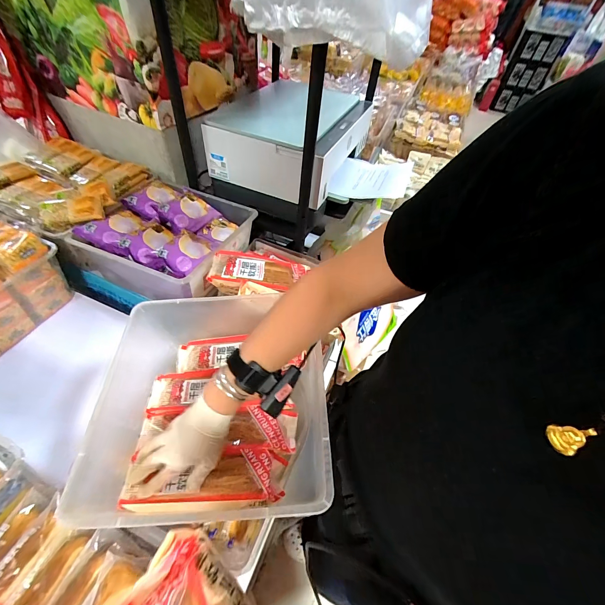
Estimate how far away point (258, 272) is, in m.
0.579
